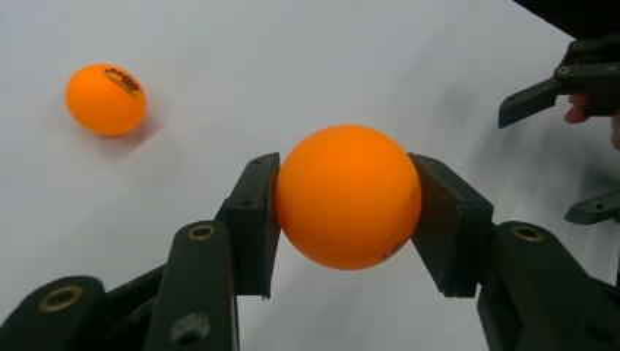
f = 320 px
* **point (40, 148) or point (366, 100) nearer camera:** Point (40, 148)
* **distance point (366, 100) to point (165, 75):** 6.0 in
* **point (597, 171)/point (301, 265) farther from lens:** Point (597, 171)
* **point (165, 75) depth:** 8.8 in
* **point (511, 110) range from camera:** 8.7 in
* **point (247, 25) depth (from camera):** 10.2 in
